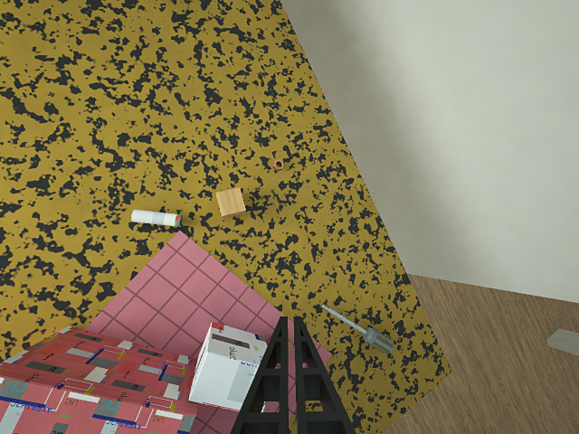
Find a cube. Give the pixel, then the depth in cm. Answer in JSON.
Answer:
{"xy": [231, 202], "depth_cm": 28.3}

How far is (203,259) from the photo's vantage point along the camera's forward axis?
11.59 inches

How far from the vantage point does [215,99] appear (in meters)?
0.319

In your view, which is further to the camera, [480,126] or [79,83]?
[480,126]

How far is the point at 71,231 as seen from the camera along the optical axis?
264 mm

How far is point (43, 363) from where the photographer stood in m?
0.191

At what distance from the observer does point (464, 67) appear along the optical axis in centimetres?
40.3

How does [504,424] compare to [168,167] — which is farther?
[504,424]

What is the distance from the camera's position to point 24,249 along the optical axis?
252 millimetres

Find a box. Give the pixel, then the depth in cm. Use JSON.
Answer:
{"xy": [226, 367], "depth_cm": 21.2}

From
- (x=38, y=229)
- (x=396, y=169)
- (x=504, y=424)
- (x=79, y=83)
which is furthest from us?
(x=504, y=424)

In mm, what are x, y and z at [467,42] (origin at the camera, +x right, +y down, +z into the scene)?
(283, -277, 386)

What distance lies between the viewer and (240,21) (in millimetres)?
339

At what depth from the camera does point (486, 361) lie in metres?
1.249

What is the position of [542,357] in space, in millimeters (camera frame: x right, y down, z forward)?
(1409, 784, 1352)

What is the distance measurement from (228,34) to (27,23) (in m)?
0.221

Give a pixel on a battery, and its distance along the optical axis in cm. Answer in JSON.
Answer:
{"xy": [156, 218], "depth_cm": 27.4}

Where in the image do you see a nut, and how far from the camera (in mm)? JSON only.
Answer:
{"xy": [280, 163], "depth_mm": 328}

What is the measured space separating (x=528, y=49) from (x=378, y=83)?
27.8 cm

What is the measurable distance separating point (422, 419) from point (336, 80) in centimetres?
147.2

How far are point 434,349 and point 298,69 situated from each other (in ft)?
1.530

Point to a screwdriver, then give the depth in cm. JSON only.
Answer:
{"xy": [366, 333], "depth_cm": 32.7}
